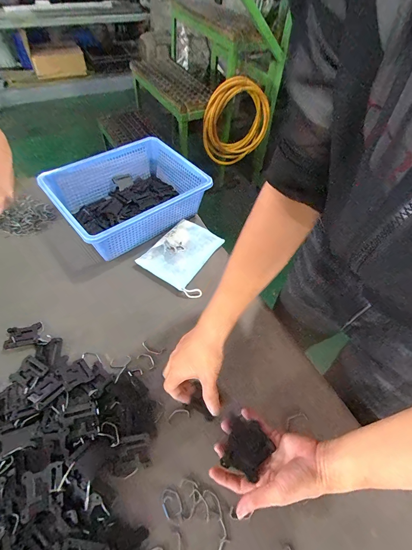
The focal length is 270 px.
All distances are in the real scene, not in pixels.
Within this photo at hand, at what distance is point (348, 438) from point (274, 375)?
0.164 m

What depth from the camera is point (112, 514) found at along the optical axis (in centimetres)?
34.2

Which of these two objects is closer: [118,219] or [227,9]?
[118,219]

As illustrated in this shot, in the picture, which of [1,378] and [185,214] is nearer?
[1,378]

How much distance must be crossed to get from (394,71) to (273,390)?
426 millimetres

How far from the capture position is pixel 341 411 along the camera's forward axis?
42.4 centimetres

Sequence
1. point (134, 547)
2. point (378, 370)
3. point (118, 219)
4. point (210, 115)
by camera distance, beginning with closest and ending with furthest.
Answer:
point (134, 547) → point (378, 370) → point (118, 219) → point (210, 115)

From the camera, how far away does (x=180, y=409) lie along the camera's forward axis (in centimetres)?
42.1

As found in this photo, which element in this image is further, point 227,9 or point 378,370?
point 227,9

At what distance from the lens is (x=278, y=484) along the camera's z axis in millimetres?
310

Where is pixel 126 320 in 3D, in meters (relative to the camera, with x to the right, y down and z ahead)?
(-0.147, 0.084, 0.508)

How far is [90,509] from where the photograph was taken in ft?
1.097

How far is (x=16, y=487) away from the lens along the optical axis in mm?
339

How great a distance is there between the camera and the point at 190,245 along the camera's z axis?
0.589 meters

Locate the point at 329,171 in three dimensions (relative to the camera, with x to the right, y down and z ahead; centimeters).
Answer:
(11.6, -9.7, 25.8)

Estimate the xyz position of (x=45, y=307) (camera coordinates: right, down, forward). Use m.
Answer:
(-0.297, 0.059, 0.507)

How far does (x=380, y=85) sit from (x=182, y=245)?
1.448ft

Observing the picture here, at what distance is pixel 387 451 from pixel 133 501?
30.9 cm

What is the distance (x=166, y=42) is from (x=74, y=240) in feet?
7.650

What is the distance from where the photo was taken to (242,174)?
1.816 metres

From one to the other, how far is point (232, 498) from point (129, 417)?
176mm

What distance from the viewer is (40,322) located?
19.29 inches

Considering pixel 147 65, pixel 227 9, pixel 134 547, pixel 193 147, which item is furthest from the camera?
pixel 147 65
